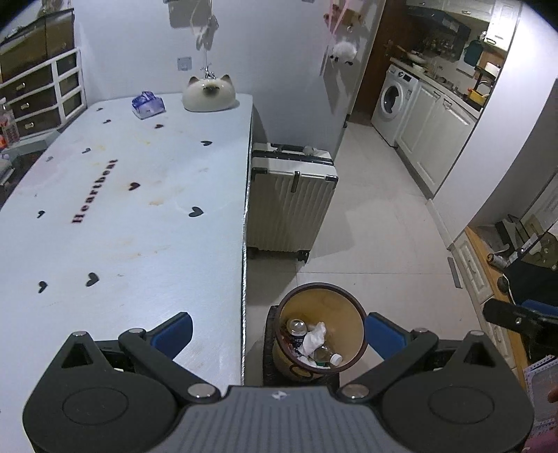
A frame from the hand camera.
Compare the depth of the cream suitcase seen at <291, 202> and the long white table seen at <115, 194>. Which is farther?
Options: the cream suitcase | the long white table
the cream suitcase
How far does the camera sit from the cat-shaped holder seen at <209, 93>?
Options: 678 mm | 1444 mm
678 mm
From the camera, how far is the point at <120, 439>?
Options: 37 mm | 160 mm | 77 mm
37 mm
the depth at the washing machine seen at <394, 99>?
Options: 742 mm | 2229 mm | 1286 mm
2229 mm
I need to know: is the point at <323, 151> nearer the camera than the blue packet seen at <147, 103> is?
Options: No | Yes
No
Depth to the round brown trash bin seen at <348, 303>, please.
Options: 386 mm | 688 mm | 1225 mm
688 mm
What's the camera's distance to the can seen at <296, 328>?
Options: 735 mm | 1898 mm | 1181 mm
735 mm
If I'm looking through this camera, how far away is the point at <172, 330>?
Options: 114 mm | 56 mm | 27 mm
114 mm
